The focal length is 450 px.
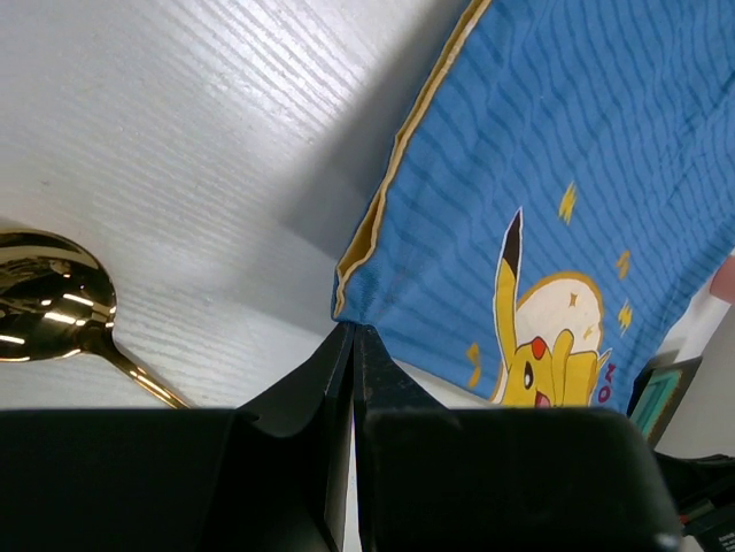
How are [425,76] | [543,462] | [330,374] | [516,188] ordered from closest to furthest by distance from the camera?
[543,462]
[330,374]
[425,76]
[516,188]

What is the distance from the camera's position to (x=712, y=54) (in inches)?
12.25

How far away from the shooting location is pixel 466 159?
0.647ft

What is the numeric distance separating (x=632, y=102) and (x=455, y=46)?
6.60 inches

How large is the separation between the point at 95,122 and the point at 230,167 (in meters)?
0.040

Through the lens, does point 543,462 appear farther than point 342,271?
No

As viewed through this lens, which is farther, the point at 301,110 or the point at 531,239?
the point at 531,239

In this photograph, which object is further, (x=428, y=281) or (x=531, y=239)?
(x=531, y=239)

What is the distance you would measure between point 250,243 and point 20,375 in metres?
0.081

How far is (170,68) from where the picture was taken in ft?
0.416

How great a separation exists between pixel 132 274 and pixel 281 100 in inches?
2.95

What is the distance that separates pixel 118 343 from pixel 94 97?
3.03 inches

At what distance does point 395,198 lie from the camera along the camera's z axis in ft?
0.584

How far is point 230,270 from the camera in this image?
0.164 metres

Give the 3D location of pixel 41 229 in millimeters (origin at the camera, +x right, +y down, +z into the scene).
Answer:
(-91, -15, 122)

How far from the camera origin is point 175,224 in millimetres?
145

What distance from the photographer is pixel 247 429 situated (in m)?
0.039

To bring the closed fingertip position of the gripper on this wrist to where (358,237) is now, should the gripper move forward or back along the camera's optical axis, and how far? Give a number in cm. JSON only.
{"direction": "forward", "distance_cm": 2.0}

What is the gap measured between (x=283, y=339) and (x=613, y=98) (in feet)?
0.771

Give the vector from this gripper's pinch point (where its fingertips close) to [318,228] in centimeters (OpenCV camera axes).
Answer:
(-1.5, -3.8, 3.0)

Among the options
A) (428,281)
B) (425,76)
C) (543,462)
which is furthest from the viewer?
(428,281)

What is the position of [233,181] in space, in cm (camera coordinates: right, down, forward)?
(-4.6, -3.4, 15.1)

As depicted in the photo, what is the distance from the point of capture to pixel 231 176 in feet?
0.492

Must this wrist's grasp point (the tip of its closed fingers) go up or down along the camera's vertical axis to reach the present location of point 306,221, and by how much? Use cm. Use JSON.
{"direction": "up", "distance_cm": 4.0}

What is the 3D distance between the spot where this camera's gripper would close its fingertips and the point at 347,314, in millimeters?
18

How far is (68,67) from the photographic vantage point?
11.3 cm

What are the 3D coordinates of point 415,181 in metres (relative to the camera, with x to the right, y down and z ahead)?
(0.018, -0.041, 0.182)
